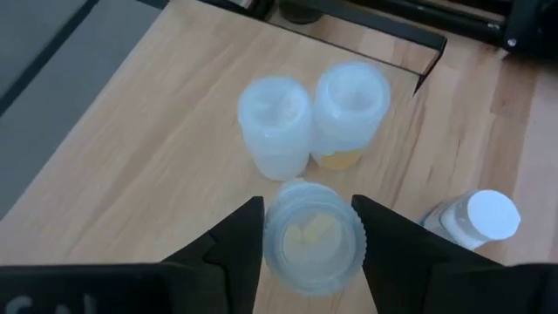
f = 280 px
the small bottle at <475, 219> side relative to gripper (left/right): Right.
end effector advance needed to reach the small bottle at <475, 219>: 91 mm.
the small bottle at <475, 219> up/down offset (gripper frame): 61 mm down.
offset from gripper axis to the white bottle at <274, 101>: 13 mm left; 38 mm up.
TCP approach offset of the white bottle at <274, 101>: 20 mm.
